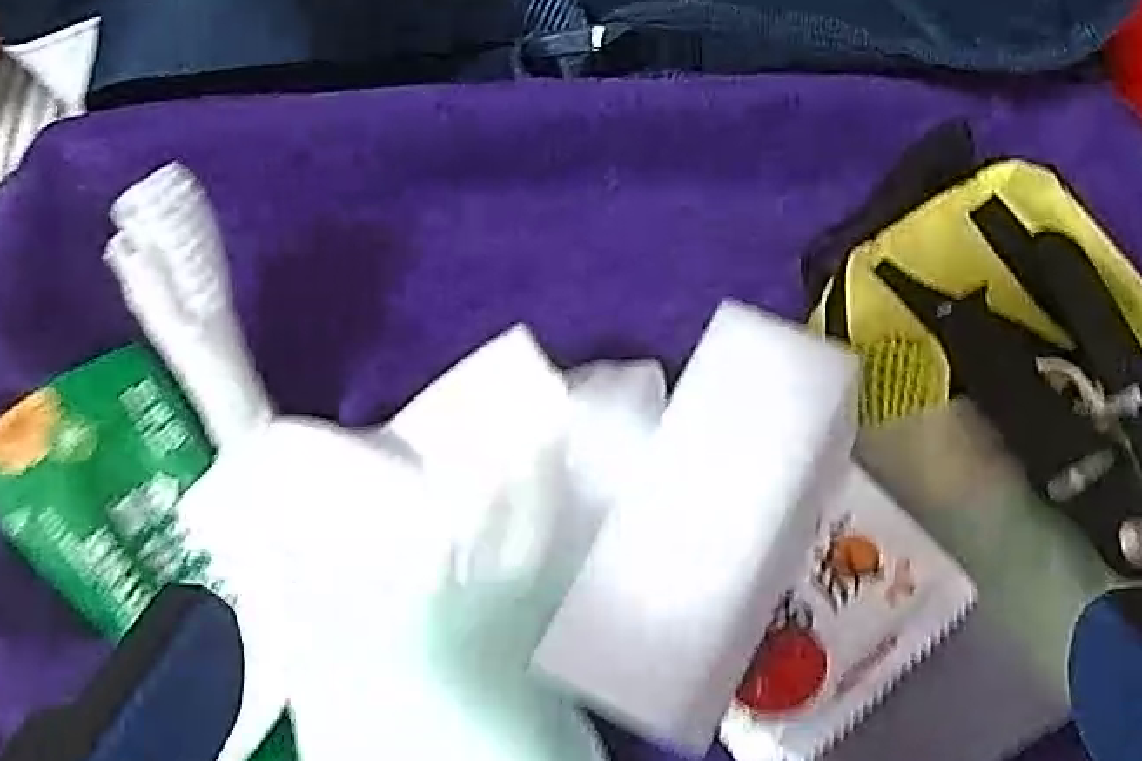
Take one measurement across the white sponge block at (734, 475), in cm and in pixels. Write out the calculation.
Physical size ≈ 8.0 cm
Edges: (613, 718), (807, 331)
Size in pixels = √((807 − 613)² + (718 − 331)²) = 433 px
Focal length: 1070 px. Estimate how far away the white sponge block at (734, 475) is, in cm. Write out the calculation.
Distance = focal length × physical size ÷ size in pixels = 1070 × 8.0 ÷ 433 = 19.8 cm
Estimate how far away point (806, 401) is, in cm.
19.7
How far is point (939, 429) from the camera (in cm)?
24.9
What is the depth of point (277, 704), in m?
0.190
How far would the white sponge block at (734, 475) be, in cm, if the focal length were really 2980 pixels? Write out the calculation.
Distance = focal length × physical size ÷ size in pixels = 2980 × 8.0 ÷ 433 = 55.1 cm
